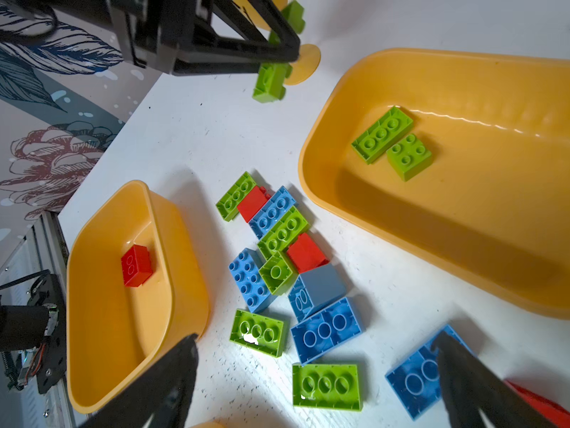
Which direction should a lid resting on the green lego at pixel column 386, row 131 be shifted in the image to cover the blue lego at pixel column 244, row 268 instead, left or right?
Left

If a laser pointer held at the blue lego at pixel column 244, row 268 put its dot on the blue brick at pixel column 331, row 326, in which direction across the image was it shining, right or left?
Right

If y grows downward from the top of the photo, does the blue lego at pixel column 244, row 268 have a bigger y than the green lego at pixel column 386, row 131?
Yes

